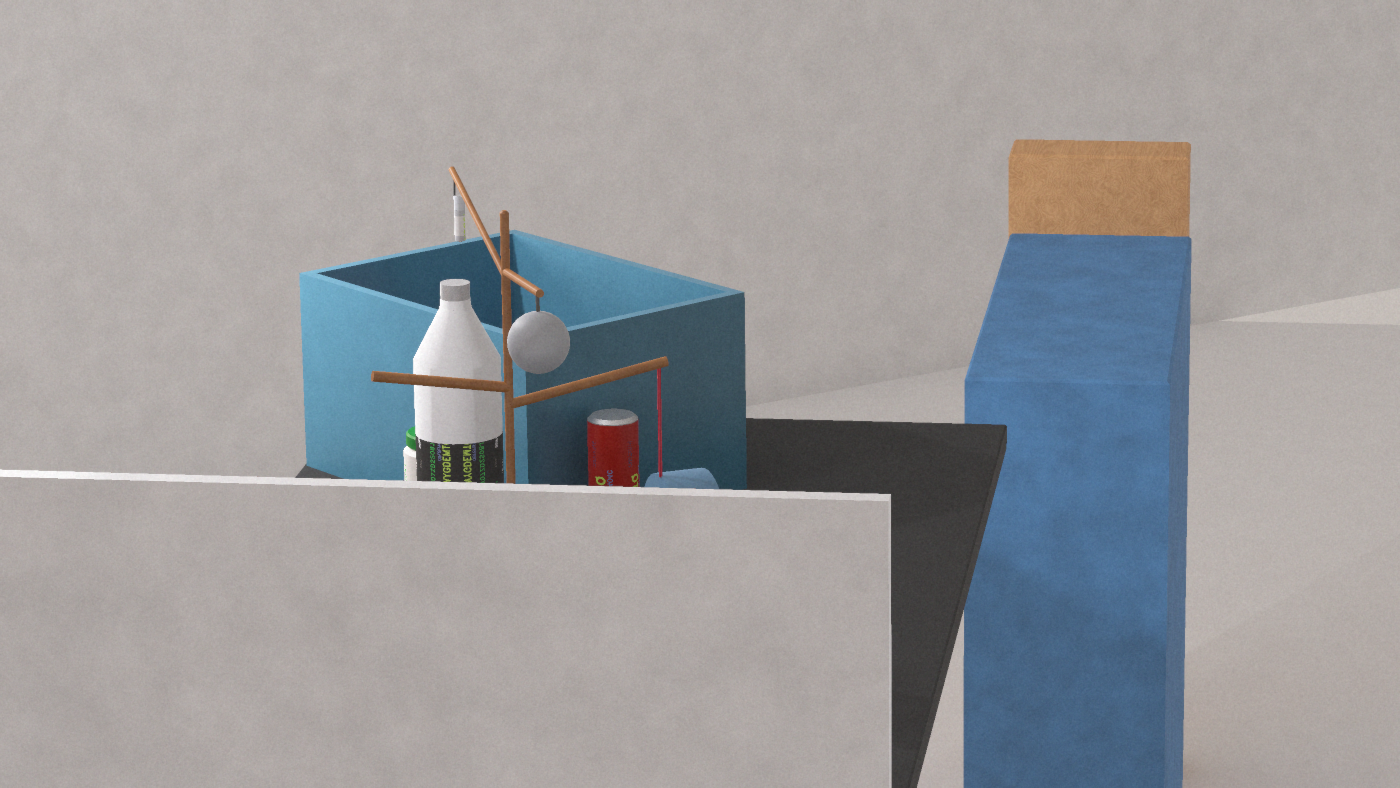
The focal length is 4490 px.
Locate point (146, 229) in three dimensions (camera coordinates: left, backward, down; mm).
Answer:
(970, -7874, -288)

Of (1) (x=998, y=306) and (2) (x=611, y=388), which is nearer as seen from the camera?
(2) (x=611, y=388)

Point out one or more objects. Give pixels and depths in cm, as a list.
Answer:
- ball (538,342): 402.7 cm

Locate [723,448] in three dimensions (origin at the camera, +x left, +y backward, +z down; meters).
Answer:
(-0.025, -4.847, 0.059)

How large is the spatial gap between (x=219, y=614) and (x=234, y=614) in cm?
1.3

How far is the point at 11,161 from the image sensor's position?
770.8 centimetres

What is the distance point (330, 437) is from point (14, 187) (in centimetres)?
291.2

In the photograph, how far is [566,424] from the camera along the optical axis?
15.403 feet

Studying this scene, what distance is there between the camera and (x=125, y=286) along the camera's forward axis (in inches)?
310.10

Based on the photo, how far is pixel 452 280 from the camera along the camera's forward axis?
4511 millimetres

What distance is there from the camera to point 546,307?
16.651 feet

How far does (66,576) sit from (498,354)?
2.850 feet

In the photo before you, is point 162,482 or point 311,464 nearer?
point 162,482

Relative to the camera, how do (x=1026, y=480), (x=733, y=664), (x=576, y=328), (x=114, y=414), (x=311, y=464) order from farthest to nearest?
(x=114, y=414), (x=1026, y=480), (x=311, y=464), (x=576, y=328), (x=733, y=664)

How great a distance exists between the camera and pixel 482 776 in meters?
3.734

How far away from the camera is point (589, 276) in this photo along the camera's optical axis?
500.4 centimetres

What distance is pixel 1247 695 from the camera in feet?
22.932

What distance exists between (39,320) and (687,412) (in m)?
3.210
